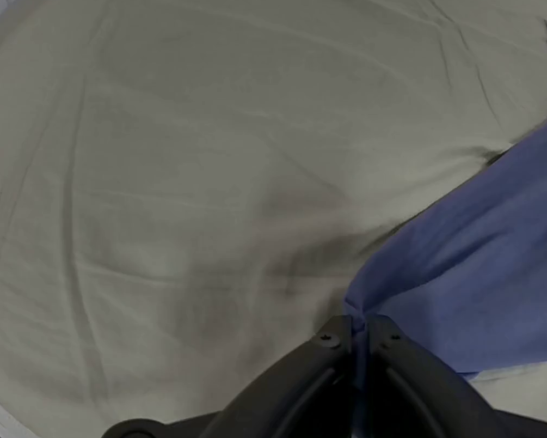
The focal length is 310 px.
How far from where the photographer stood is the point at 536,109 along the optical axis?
187 millimetres

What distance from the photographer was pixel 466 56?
8.68 inches

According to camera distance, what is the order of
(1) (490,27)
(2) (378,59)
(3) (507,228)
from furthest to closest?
(1) (490,27) → (2) (378,59) → (3) (507,228)

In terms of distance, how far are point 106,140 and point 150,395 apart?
16.7 cm

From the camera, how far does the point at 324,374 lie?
7.9 cm

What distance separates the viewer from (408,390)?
0.213 ft

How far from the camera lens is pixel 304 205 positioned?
0.170 meters

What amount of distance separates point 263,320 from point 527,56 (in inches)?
14.48

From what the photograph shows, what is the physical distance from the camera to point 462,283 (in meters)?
0.137

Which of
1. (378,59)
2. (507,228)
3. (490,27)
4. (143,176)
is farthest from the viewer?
(490,27)

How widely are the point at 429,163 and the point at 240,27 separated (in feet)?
0.695

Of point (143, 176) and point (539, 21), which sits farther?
point (539, 21)

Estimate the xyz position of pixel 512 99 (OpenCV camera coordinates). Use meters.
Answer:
(0.200, -0.101, 0.193)

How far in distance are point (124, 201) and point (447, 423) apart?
19.0cm

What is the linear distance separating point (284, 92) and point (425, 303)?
0.546ft

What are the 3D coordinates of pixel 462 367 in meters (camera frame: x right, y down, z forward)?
(0.088, 0.078, 0.123)

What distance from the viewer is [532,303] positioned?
0.127 metres

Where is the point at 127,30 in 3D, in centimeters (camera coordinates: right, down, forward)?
(-17.1, -19.1, 27.6)

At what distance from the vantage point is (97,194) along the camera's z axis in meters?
0.186

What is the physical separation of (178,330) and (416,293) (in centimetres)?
11.9

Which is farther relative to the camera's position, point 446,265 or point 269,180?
point 269,180

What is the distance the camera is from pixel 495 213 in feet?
0.490

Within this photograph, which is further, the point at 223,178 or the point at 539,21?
the point at 539,21
